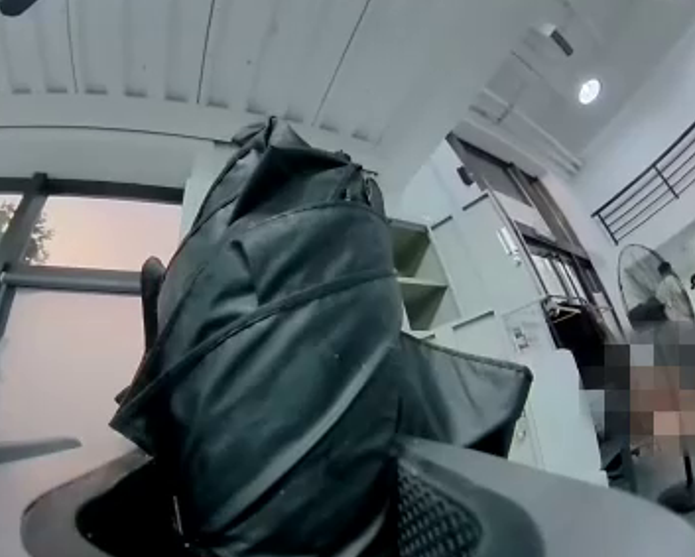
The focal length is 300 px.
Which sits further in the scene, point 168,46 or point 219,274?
point 168,46

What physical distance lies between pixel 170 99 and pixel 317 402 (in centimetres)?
196.3

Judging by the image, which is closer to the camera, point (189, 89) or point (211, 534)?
point (211, 534)

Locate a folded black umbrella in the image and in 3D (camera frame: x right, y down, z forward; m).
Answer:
(282, 380), at (-0.017, 0.028, 0.077)

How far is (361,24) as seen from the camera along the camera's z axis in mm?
1342

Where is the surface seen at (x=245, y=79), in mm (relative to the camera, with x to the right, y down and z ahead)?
(-529, -1147, 1443)

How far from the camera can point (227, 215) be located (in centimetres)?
9.3

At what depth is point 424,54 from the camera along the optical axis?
154.8 centimetres

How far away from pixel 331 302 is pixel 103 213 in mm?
1855

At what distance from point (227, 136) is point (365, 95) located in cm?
89.0

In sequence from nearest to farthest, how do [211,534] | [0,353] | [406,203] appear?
[211,534]
[0,353]
[406,203]

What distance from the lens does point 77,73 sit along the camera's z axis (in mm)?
1004

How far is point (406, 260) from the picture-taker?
125.2 cm

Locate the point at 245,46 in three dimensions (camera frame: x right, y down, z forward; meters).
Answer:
(-0.476, -1.246, 1.281)

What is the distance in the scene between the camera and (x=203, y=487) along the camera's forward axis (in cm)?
6.8

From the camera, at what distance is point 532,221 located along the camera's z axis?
4023 mm

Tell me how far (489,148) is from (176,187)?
192.95 inches

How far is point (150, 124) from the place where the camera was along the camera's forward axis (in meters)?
1.28
